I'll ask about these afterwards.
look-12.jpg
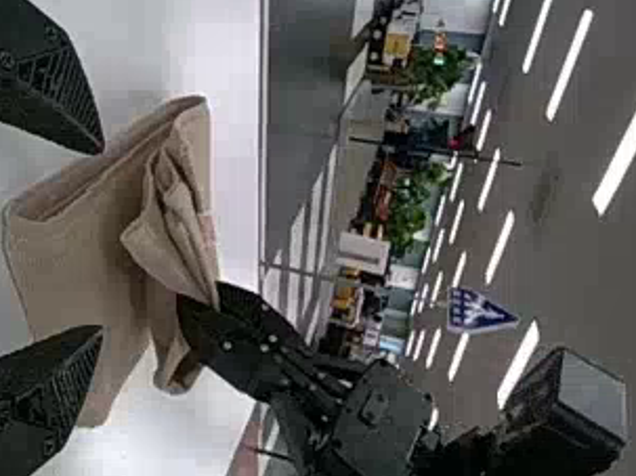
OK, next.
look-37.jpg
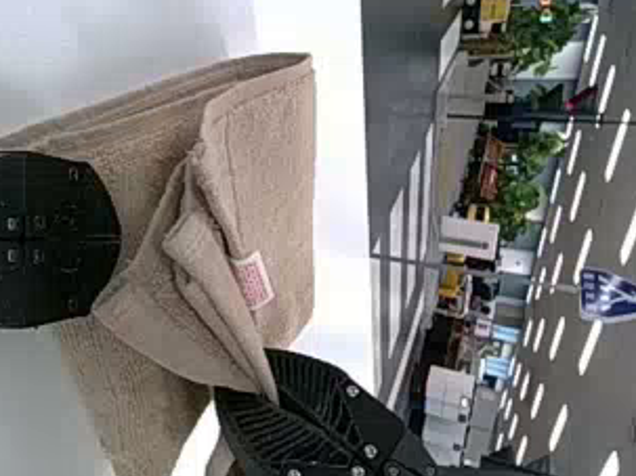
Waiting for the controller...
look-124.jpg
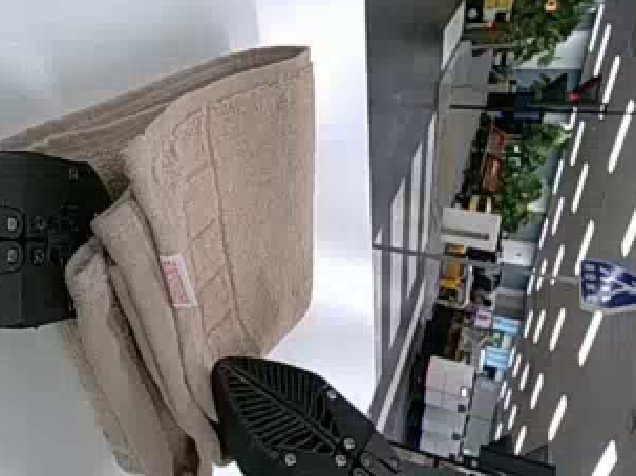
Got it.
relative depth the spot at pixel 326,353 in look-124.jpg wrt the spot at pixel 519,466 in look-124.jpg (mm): -4058
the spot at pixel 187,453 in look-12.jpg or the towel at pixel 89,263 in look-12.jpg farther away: spot at pixel 187,453 in look-12.jpg
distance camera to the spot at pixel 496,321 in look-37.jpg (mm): 9218
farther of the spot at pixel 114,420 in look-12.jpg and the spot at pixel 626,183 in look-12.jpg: spot at pixel 626,183 in look-12.jpg
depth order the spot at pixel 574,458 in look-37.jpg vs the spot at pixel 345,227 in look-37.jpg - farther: spot at pixel 574,458 in look-37.jpg
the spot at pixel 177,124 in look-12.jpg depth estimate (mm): 305
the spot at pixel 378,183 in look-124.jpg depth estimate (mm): 4047
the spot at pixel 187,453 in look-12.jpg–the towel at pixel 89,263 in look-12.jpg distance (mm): 430
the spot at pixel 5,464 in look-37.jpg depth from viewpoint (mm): 169
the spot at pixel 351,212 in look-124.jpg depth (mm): 574
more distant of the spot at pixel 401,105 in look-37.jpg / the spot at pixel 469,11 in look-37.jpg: spot at pixel 469,11 in look-37.jpg
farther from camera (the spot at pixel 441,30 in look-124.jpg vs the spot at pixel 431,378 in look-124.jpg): spot at pixel 431,378 in look-124.jpg
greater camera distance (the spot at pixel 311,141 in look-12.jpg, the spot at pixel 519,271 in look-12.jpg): spot at pixel 519,271 in look-12.jpg
